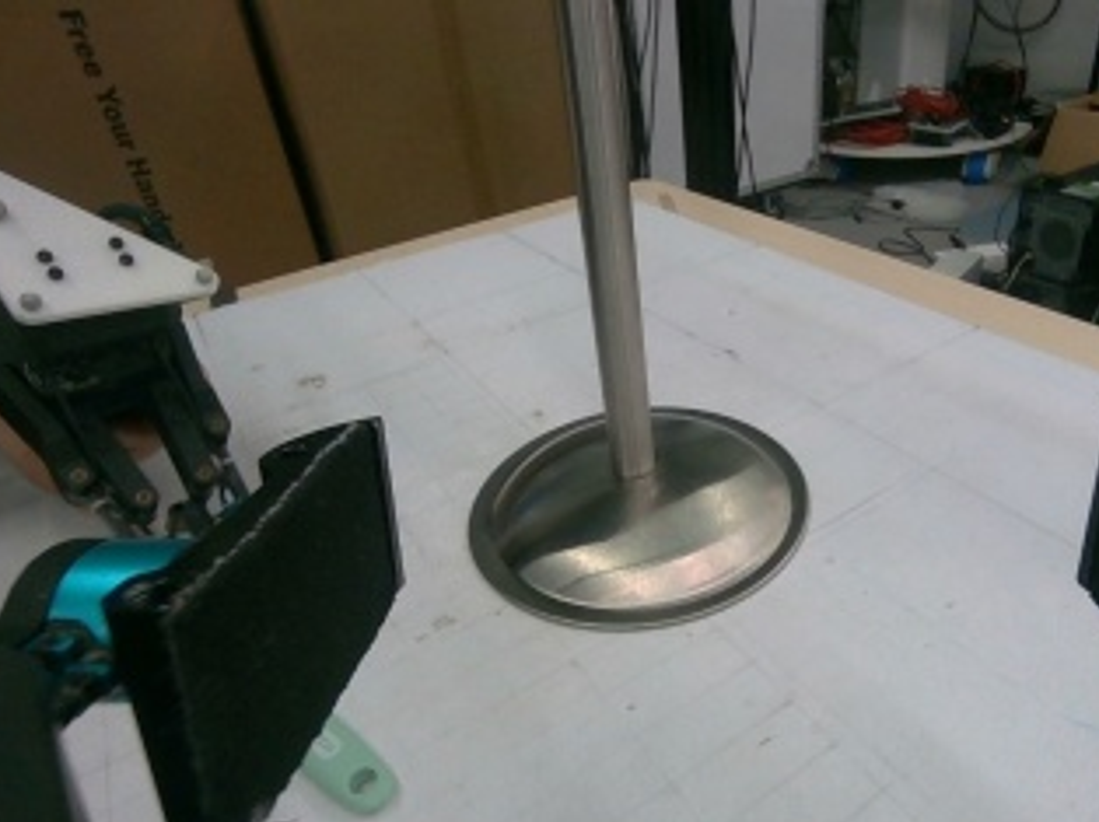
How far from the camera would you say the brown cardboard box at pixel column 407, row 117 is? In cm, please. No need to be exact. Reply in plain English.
It's roughly 137 cm from the lens.
